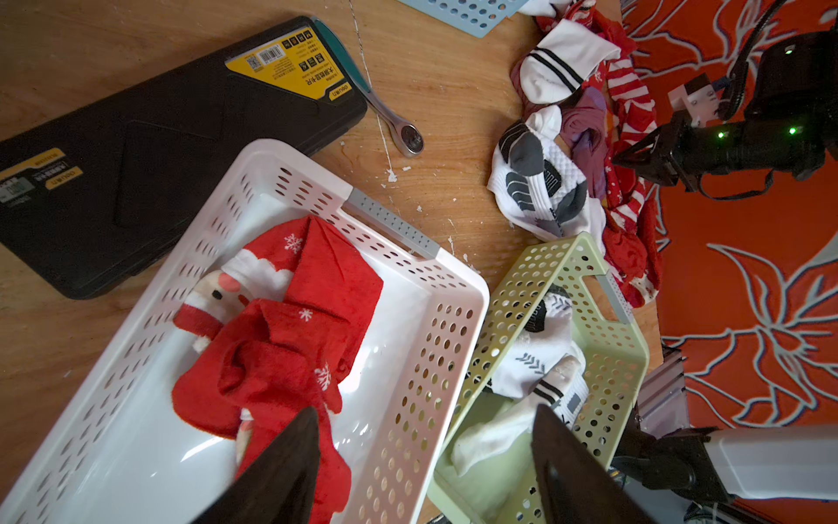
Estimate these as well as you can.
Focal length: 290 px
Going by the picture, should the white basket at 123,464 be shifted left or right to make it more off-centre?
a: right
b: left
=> b
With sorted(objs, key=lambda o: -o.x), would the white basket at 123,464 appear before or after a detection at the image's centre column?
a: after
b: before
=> a
